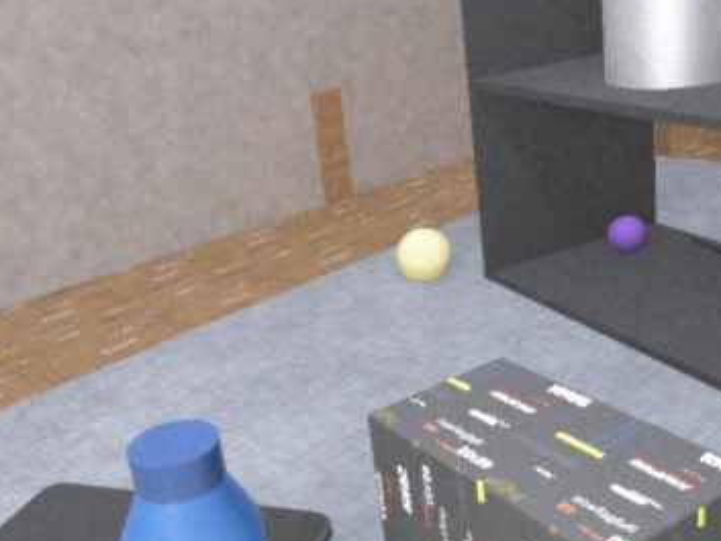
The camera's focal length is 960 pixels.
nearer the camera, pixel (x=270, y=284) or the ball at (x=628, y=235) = The ball at (x=628, y=235)
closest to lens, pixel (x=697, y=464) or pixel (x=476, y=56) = Pixel (x=697, y=464)
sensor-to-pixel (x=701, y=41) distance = 0.529 m
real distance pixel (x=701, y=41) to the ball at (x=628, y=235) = 0.178 m
